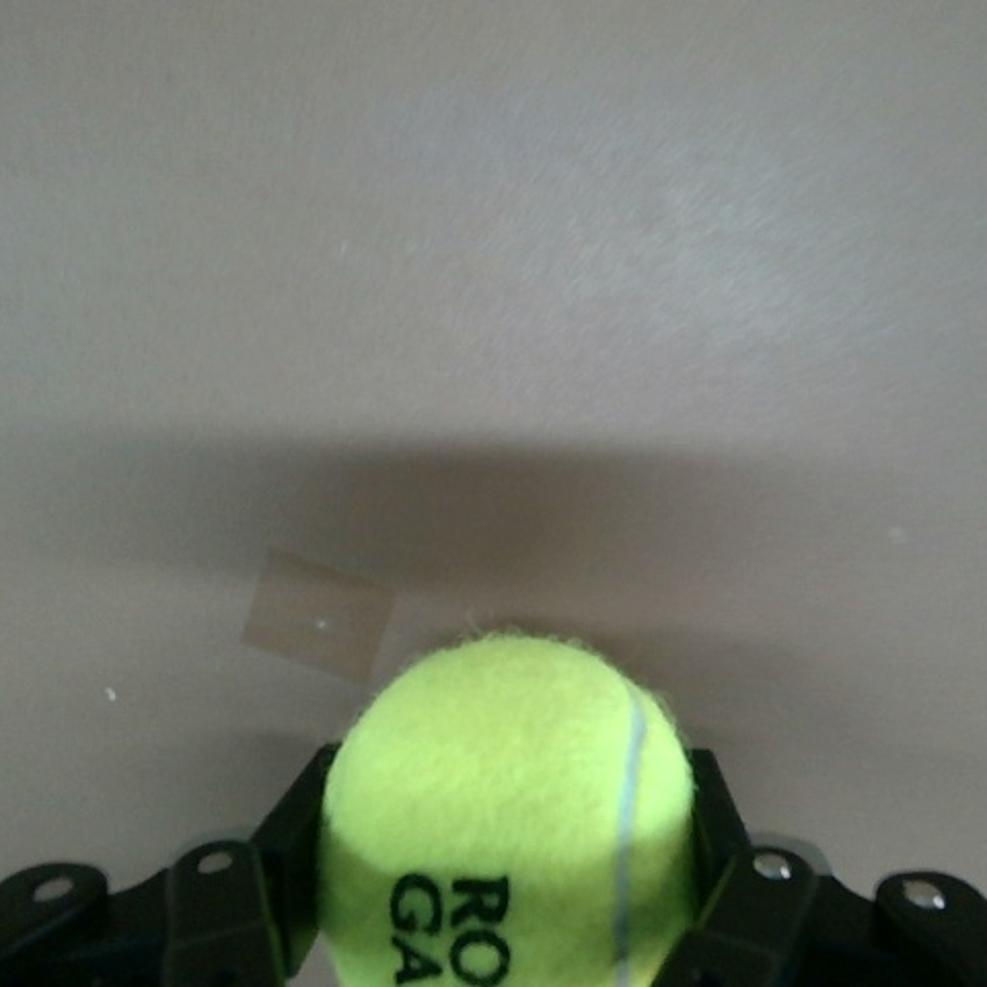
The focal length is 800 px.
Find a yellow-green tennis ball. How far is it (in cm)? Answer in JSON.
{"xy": [508, 796], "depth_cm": 11.2}
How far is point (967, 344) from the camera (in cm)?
17.0
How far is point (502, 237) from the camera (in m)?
0.166
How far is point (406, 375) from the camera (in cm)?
17.0
